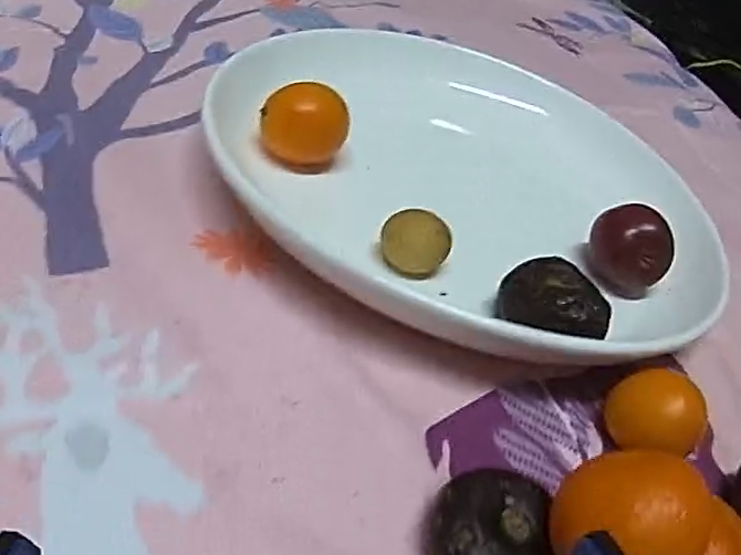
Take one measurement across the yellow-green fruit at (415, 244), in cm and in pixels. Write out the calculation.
True size ≈ 2.7 cm
Opposite edges: (379, 237), (449, 251)
Size in the image = √((449 - 379)² + (251 - 237)²) = 71 px
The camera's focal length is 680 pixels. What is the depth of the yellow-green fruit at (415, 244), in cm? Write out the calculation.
Distance from the camera = focal length · true size / size in the image = 680 · 2.7 / 71 = 25.9 cm
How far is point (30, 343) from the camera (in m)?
0.214
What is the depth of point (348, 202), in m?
0.290
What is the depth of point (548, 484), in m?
0.216
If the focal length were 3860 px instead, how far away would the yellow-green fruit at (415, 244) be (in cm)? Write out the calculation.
Distance from the camera = focal length · true size / size in the image = 3860 · 2.7 / 71 = 146.8 cm
